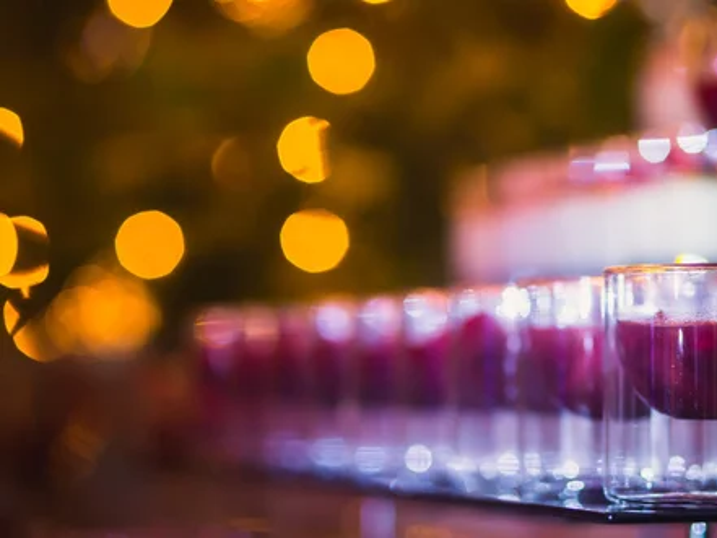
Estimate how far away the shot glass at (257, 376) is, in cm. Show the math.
Edge pixels: (262, 306), (247, 465)
Physical size ≈ 7.3 cm
Size in the image = √((262 − 247)² + (465 − 306)²) = 160 px
Focal length ≈ 2280 px
Distance = focal length × physical size / size in the image = 2280 × 7.3 / 160 = 104.0 cm
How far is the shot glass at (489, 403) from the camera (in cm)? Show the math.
Edge pixels: (485, 285), (485, 494)
Physical size ≈ 7.6 cm
Size in the image = 494 − 285 = 209 px
Distance = focal length × physical size / size in the image = 2280 × 7.6 / 209 = 82.9 cm
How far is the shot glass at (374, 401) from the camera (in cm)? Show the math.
Edge pixels: (378, 296), (374, 482)
Physical size ≈ 7.6 cm
Size in the image = √((378 − 374)² + (482 − 296)²) = 186 px
Distance = focal length × physical size / size in the image = 2280 × 7.6 / 186 = 93.2 cm
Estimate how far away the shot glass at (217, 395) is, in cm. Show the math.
Edge pixels: (218, 307), (217, 463)
Physical size ≈ 7.4 cm
Size in the image = √((218 − 217)² + (463 − 307)²) = 156 px
Distance = focal length × physical size / size in the image = 2280 × 7.4 / 156 = 108.2 cm
